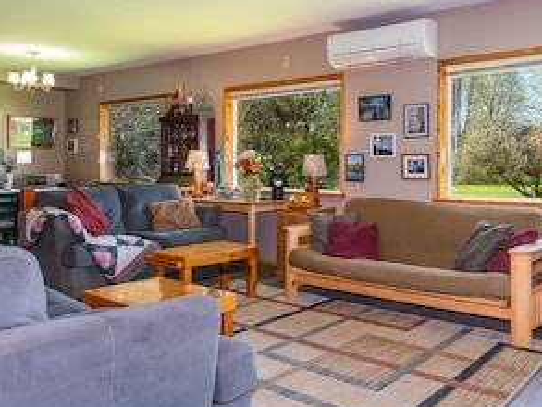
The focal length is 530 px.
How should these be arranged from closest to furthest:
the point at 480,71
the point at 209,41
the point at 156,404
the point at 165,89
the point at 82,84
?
the point at 156,404, the point at 480,71, the point at 209,41, the point at 165,89, the point at 82,84

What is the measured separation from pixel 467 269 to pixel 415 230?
0.83 metres

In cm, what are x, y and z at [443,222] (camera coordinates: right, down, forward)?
(147, 16, 430)

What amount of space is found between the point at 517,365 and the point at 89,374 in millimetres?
2408

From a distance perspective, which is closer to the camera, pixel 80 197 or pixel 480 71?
pixel 480 71

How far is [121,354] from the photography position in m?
1.63

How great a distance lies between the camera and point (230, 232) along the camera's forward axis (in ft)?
21.6

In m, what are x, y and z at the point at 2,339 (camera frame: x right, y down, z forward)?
(-0.64, 0.33, 1.50)

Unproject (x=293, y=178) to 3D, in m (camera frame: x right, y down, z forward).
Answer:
(0.31, -0.31, 6.44)

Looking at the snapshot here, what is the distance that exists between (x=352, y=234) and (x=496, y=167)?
1442 mm

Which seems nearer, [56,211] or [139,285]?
[139,285]

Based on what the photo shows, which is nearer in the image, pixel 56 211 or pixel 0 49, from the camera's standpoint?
pixel 56 211

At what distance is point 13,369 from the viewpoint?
1.47 metres

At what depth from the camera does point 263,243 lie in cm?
640

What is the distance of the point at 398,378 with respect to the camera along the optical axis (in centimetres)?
290

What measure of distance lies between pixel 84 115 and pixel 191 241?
4436 millimetres

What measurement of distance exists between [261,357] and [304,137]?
3.36 metres

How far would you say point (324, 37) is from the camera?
18.5 feet

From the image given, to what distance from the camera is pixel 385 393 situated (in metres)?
2.73

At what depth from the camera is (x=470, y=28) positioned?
4.43 m

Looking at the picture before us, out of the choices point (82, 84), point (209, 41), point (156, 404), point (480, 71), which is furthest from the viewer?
point (82, 84)

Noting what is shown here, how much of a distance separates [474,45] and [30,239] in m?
4.27

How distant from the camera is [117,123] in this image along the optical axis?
28.7 ft
